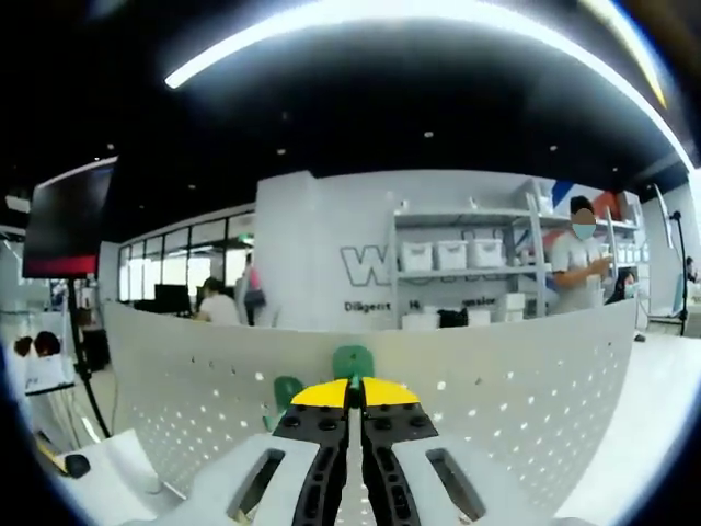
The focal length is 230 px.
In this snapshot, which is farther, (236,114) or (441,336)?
(236,114)

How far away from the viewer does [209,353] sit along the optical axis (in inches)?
6.27

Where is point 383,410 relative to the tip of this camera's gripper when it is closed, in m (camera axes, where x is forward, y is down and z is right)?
(-0.050, -0.002, 0.000)

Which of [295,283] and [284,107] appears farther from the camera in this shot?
[295,283]

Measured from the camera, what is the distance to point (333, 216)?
2.799 m

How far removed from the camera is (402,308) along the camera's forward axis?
8.283 ft

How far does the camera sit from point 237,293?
8.097 ft

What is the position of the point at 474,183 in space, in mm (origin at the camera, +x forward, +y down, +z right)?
(2491, -1103, 1509)

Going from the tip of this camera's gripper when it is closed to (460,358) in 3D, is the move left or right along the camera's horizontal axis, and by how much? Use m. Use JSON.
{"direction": "right", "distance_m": 0.057}

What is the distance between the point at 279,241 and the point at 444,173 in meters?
2.195

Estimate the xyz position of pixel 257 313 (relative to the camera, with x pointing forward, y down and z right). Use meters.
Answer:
(2.607, 0.516, -1.169)

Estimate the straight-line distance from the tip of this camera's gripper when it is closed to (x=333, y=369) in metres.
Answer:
0.026

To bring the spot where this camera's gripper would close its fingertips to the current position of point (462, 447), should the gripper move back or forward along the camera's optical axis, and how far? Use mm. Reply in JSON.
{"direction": "back", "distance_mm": 81}

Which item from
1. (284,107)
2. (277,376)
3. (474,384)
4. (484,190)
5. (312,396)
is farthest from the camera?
(484,190)

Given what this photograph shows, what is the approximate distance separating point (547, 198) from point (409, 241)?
174.1cm

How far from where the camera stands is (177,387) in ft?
0.543

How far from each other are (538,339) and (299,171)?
3.068 meters

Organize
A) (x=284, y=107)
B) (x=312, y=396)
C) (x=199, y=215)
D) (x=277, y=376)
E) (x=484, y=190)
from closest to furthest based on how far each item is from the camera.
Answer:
(x=312, y=396), (x=277, y=376), (x=284, y=107), (x=484, y=190), (x=199, y=215)

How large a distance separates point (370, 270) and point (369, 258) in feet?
0.462

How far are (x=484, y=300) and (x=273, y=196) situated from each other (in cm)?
286.1

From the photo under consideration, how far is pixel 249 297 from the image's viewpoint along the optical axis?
2.466 metres

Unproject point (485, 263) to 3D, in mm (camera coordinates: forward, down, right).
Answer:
(1833, -69, 1165)

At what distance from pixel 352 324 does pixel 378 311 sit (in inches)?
13.63

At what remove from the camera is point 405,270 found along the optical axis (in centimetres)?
198.8

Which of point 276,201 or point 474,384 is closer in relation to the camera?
point 474,384

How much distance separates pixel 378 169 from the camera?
275.4cm

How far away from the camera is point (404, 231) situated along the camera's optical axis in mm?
2529
